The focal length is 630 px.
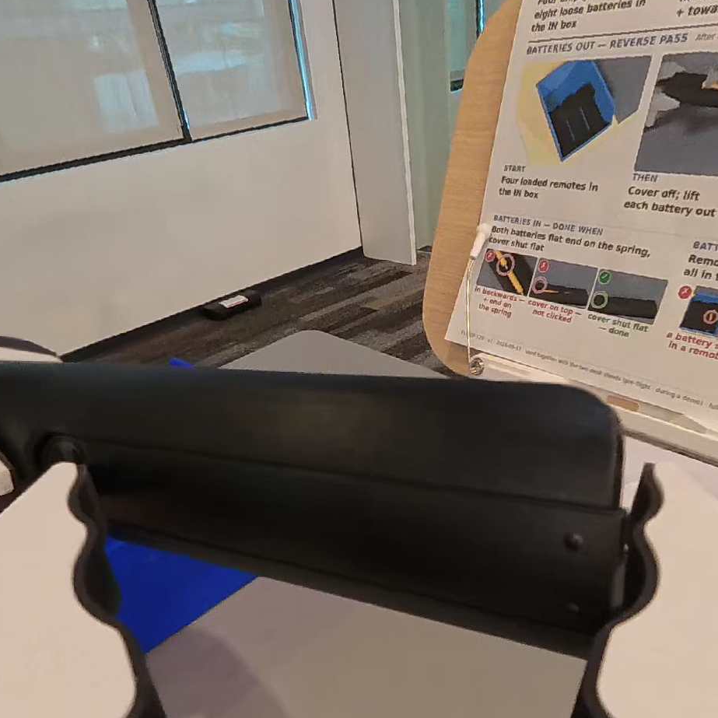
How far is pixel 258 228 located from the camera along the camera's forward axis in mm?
3404

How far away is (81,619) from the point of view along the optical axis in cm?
7.9

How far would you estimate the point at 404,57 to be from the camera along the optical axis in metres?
3.493

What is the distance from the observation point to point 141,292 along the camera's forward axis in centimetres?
305.2

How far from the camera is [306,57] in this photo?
341.5cm

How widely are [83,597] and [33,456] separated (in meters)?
0.075

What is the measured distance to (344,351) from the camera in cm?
81.3

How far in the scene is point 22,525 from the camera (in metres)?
0.098

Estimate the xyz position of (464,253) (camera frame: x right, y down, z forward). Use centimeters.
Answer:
(7.4, -6.7, 45.5)

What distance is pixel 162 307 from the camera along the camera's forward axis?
3.123 metres

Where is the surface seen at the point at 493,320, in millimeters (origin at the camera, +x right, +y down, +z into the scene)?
(90, -21, 428)

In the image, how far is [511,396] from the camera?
0.321ft

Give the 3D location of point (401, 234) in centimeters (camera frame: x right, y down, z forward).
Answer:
(23.7, -63.5, 364.2)
